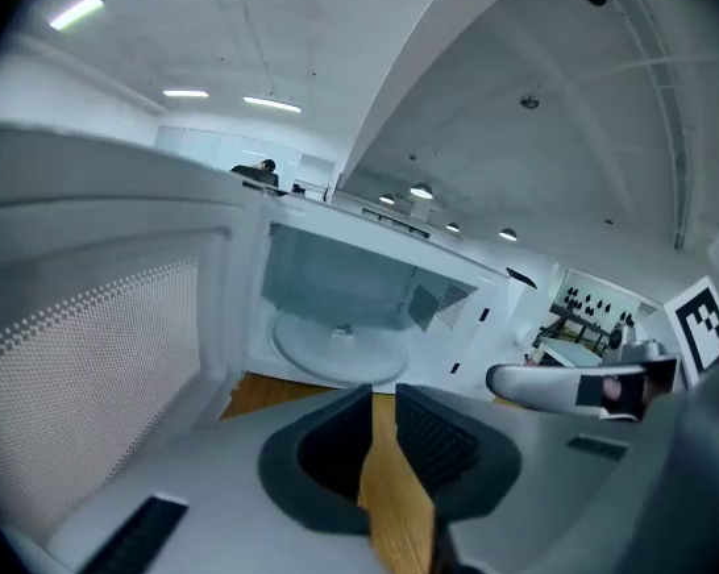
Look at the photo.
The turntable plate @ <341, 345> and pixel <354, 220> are 0.7ft apart.
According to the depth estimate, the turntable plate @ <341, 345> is 1.1ft from the camera.
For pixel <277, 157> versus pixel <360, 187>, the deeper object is pixel <360, 187>.
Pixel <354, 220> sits 0.6ft from the camera.
